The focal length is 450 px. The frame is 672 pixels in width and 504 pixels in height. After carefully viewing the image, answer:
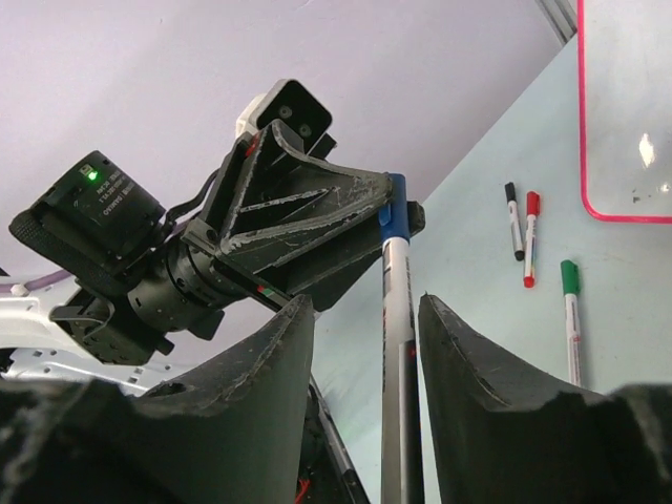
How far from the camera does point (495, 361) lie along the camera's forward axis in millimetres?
89

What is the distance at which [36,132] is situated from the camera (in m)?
0.626

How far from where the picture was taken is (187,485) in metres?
0.057

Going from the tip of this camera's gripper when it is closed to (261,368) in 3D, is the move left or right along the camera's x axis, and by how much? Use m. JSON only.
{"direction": "left", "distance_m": 0.024}

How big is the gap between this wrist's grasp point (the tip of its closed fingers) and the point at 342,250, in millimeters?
57

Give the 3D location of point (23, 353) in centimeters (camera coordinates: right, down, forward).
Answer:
(-30.0, 9.8, 45.4)

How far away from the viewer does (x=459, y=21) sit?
0.719 meters

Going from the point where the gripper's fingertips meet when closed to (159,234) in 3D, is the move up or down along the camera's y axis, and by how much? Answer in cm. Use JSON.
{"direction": "up", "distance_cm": 2.8}

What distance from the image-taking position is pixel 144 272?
287 mm

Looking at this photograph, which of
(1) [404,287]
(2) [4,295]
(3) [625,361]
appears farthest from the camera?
(2) [4,295]

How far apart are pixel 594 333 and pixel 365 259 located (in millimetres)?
248

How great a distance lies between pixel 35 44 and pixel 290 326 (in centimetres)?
67.3

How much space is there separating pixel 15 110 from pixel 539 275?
2.217 feet

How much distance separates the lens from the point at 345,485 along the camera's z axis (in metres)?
0.433

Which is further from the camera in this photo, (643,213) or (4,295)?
(4,295)

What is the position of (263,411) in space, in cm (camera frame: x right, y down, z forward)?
(-1.3, 2.8, 7.9)

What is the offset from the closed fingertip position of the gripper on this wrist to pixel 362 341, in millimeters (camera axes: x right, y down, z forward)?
(26, 100, 440)

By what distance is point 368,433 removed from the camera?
1.541ft

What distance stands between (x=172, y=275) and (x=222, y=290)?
33 mm

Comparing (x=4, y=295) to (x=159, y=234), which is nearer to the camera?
(x=159, y=234)

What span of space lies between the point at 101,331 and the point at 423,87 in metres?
0.611

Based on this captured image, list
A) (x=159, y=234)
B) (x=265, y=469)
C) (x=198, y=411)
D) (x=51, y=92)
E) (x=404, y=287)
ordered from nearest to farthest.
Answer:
(x=198, y=411) → (x=265, y=469) → (x=404, y=287) → (x=159, y=234) → (x=51, y=92)

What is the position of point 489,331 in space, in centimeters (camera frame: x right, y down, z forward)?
(15.1, 7.8, 43.2)

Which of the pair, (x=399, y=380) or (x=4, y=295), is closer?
(x=399, y=380)

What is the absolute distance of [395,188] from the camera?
7.05 inches

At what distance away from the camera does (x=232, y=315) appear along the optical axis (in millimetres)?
767

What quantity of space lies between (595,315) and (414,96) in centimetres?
49.6
